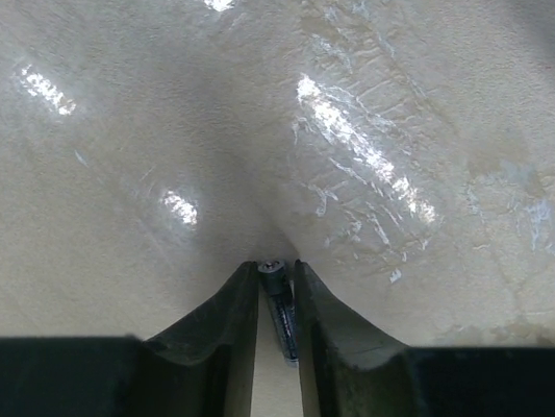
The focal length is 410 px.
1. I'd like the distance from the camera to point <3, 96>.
0.128 m.
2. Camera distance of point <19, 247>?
0.142 m.
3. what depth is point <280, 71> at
0.130 m.
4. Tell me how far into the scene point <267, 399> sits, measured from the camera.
0.168 m.
